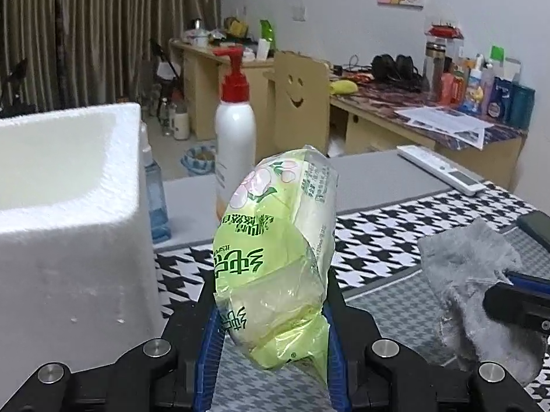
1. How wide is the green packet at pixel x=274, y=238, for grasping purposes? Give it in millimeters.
36 mm
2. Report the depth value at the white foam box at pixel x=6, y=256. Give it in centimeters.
11.1 cm
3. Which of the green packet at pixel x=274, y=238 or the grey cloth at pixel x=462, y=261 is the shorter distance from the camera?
The green packet
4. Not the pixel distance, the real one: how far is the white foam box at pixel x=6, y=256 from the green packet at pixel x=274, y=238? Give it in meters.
0.105 m
